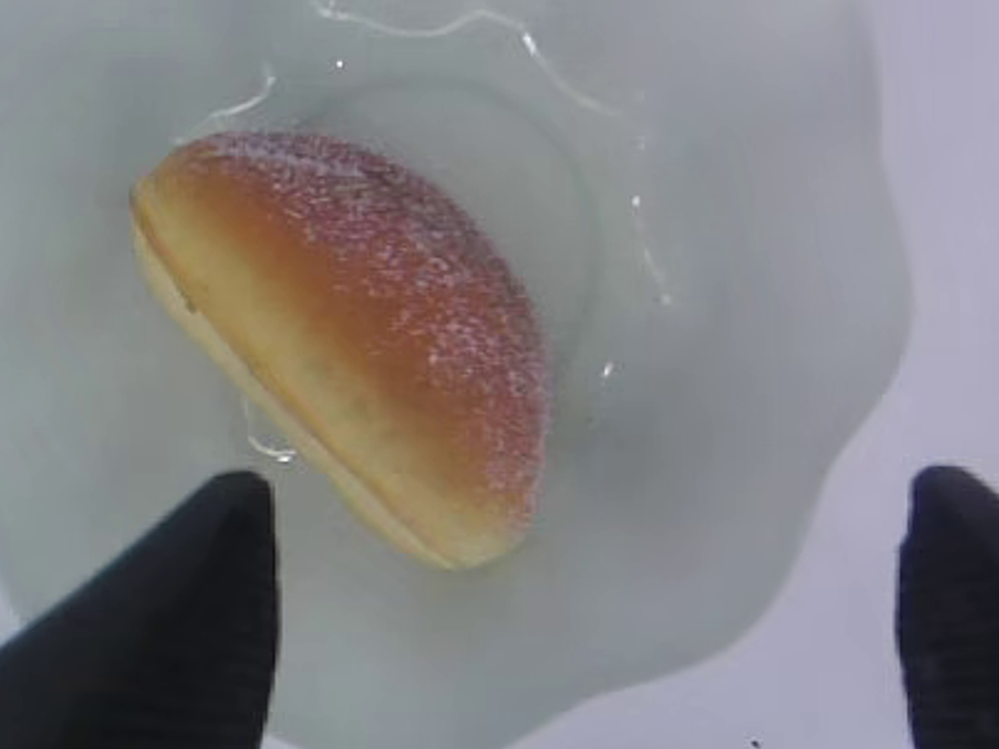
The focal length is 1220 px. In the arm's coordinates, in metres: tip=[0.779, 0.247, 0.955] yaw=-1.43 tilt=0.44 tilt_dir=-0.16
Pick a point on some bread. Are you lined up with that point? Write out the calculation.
Bread: at (350, 336)
Spot straight below the gripper: (491, 419)
Error right in the picture ≈ -0.028 m
Error up in the picture ≈ 0.017 m
Picture right, in the arm's axes = (cos(yaw), sin(yaw)) = (cos(-1.43), sin(-1.43)) = (0.140, -0.990)
Picture up, in the arm's axes = (-sin(yaw), cos(yaw)) = (0.990, 0.140)
Move = error right × picture right + error up × picture up = -0.028 × (0.140, -0.990) + 0.017 × (0.990, 0.140) = (0.013, 0.030) m
New position = tip + move = (0.779, 0.247) + (0.013, 0.030) = (0.792, 0.277) m
Length of the move = √(0.013² + 0.030²) = 0.033 m
Lined up (within 0.02 m)? 0.033 ≥ 0.02, so no
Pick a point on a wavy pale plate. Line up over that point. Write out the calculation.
Wavy pale plate: at (742, 301)
Spot straight below the gripper: (491, 419)
Error right in the picture ≈ 0.066 m
Error up in the picture ≈ 0.025 m
Picture right, in the arm's axes = (cos(yaw), sin(yaw)) = (cos(-1.43), sin(-1.43)) = (0.140, -0.990)
Picture up, in the arm's axes = (-sin(yaw), cos(yaw)) = (0.990, 0.140)
Move = error right × picture right + error up × picture up = 0.066 × (0.140, -0.990) + 0.025 × (0.990, 0.140) = (0.034, -0.062) m
New position = tip + move = (0.779, 0.247) + (0.034, -0.062) = (0.813, 0.185) m
Length of the move = √(0.034² + (-0.062)²) = 0.071 m
Lined up to begin with (within 0.02 m)? 0.071 ≥ 0.02, so no
